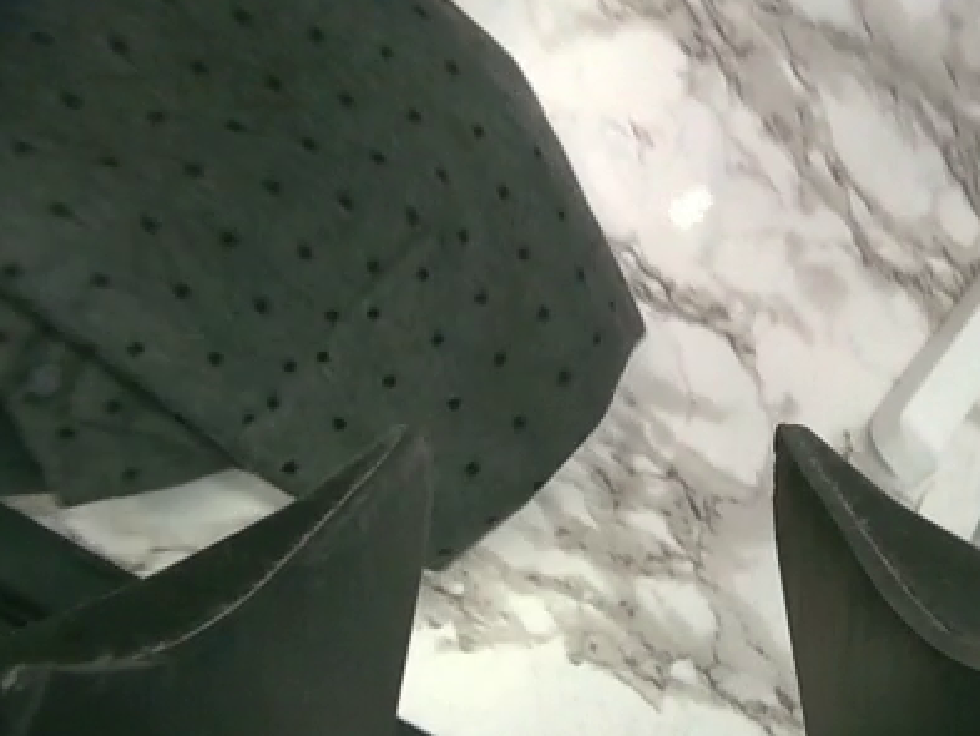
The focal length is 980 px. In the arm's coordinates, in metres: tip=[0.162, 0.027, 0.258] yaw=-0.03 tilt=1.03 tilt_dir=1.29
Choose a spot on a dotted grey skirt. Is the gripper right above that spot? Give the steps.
Dotted grey skirt: pixel (198, 193)
Where the gripper would land: (382, 436)
Error right in the image: about -0.065 m
Error up in the image: about 0.075 m
Image right, in the arm's axes = (cos(yaw), sin(yaw)) = (cos(-0.03), sin(-0.03)) = (1.000, -0.030)
Image up, in the arm's axes = (-sin(yaw), cos(yaw)) = (0.030, 1.000)
Move = error right * image right + error up * image up = -0.065 * (1.000, -0.030) + 0.075 * (0.030, 1.000) = (-0.063, 0.077) m
Goal = tip + move = (0.162, 0.027) + (-0.063, 0.077) = (0.099, 0.104) m
Distance to move = sqrt((-0.063)^2 + 0.077^2) = 0.099 m
Lined up (within 0.02 m)? 0.099 >= 0.02, so no
